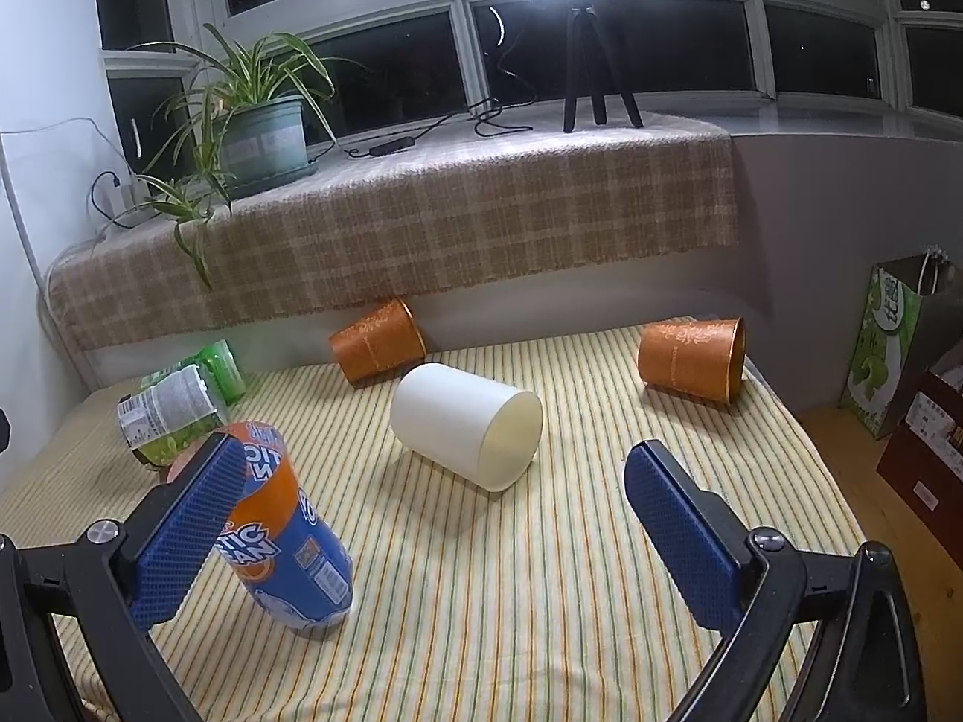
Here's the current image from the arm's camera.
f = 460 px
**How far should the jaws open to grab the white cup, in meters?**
About 0.07 m across.

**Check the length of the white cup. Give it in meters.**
0.11 m end to end.

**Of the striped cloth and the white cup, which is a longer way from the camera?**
Looks like the white cup.

